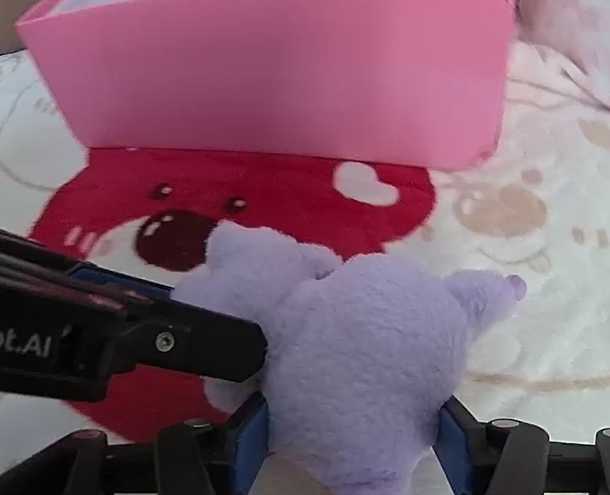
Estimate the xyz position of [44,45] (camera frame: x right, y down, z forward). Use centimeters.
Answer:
(-15.7, -12.2, 25.8)

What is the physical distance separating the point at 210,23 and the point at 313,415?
19.2cm

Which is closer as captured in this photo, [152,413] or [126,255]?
[152,413]

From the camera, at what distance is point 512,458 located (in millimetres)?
76

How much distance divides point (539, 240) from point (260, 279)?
14.6 centimetres

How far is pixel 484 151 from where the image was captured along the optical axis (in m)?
0.249

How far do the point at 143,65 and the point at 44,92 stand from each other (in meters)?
0.208

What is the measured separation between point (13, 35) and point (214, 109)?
38.6 cm

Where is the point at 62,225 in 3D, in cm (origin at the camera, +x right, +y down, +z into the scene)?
(-14.5, -1.5, 27.8)

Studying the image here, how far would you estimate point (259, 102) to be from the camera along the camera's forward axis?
26.2 cm

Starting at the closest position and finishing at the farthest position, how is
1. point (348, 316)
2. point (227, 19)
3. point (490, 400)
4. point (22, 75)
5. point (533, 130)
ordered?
point (348, 316)
point (490, 400)
point (227, 19)
point (533, 130)
point (22, 75)

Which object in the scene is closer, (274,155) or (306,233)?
(306,233)

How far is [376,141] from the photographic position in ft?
0.860

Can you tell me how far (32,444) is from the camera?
185mm

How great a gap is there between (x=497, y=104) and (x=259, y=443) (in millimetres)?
187

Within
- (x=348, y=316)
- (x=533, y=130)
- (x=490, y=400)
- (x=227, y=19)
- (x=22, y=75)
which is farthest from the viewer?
(x=22, y=75)

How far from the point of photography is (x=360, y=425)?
11.7cm

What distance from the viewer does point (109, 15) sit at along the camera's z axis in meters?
0.232

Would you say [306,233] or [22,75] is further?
[22,75]

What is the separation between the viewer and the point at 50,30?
0.812ft

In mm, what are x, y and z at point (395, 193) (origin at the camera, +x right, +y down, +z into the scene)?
(46, -28, 257)

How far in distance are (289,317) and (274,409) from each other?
0.079 ft

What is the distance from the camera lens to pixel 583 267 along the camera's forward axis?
0.207 meters
